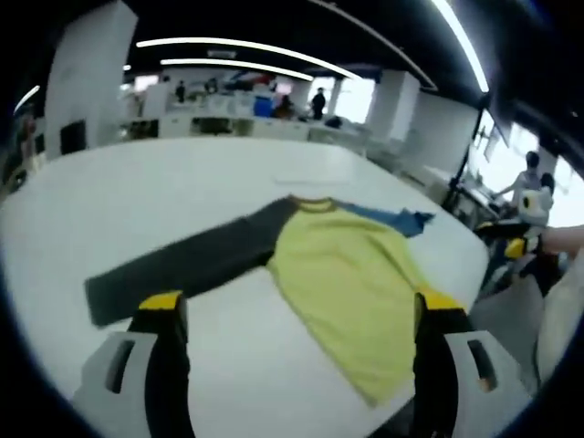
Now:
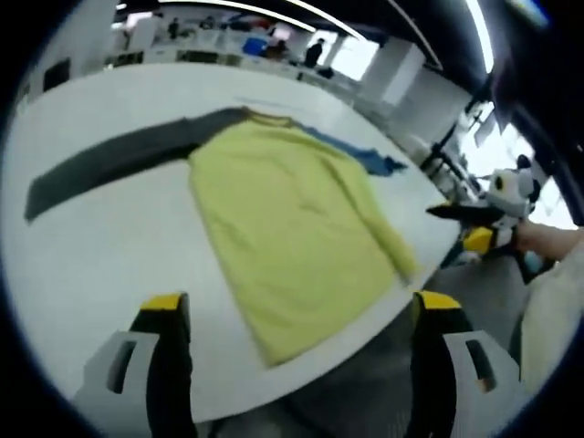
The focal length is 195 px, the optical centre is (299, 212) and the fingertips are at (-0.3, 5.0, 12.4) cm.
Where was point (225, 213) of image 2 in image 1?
[318, 313]
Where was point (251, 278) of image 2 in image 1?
[348, 355]
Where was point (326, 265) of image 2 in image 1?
[393, 332]
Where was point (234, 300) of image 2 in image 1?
[341, 371]
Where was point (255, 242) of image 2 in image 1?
[345, 329]
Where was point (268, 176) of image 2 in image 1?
[337, 270]
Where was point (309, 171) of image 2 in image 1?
[363, 253]
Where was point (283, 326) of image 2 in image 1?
[372, 381]
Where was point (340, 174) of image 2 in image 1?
[387, 249]
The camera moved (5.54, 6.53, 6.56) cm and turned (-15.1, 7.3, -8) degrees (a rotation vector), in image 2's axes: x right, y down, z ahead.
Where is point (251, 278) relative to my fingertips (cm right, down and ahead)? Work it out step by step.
Same point in image 1: (348, 355)
Lens distortion: too large to triangulate
Depth ≈ 15.8 cm
Right of the camera ≈ -4.2 cm
Down from the camera ≈ 5.7 cm
Offset = (right, down, depth) − fingertips = (-4.2, 5.7, 15.8) − (-0.3, 5.0, 12.4) = (-3.9, 0.7, 3.4) cm
Between the fingers? no
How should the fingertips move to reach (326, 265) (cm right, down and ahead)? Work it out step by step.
Same point in image 1: (393, 332)
Lens distortion: too large to triangulate
Depth ≈ 20.2 cm
Right of the camera ≈ 2.9 cm
Down from the camera ≈ 5.6 cm
Offset = (right, down, depth) − fingertips = (2.9, 5.6, 20.2) − (-0.3, 5.0, 12.4) = (3.2, 0.6, 7.8) cm
Between the fingers? no
